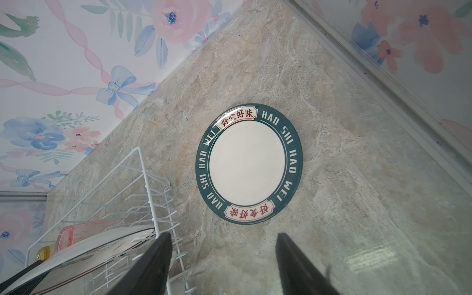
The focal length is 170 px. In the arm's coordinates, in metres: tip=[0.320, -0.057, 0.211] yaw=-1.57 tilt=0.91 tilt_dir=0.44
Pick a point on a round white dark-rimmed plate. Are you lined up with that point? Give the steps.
Round white dark-rimmed plate: pixel (249, 156)
Going straight down, the gripper lands at: (282, 219)
Offset right in the picture ≈ -0.044 m
Offset up in the picture ≈ 0.099 m
Picture right, in the arm's axes = (cos(yaw), sin(yaw)) = (cos(-1.57), sin(-1.57)) = (0.001, -1.000)
Picture up, in the arm's axes = (-sin(yaw), cos(yaw)) = (1.000, 0.001)
Move = offset right × picture right + offset up × picture up = -0.044 × (0.001, -1.000) + 0.099 × (1.000, 0.001) = (0.099, 0.044) m
Target = tip + move = (0.320, -0.057) + (0.099, 0.044) = (0.419, -0.013) m
Distance to move = √(0.099² + 0.044²) = 0.108 m
Lined up (within 0.02 m)? 0.108 ≥ 0.02, so no
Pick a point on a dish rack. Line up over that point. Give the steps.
Dish rack: pixel (136, 205)
Going straight down, the gripper lands at: (282, 219)
Offset right in the picture ≈ -0.363 m
Offset up in the picture ≈ 0.023 m
Picture right, in the arm's axes = (cos(yaw), sin(yaw)) = (cos(-1.57), sin(-1.57)) = (0.001, -1.000)
Picture up, in the arm's axes = (-sin(yaw), cos(yaw)) = (1.000, 0.001)
Move = offset right × picture right + offset up × picture up = -0.363 × (0.001, -1.000) + 0.023 × (1.000, 0.001) = (0.023, 0.363) m
Target = tip + move = (0.320, -0.057) + (0.023, 0.363) = (0.343, 0.306) m
Distance to move = √(0.023² + 0.363²) = 0.364 m
Already lined up (within 0.02 m)? 0.364 ≥ 0.02, so no
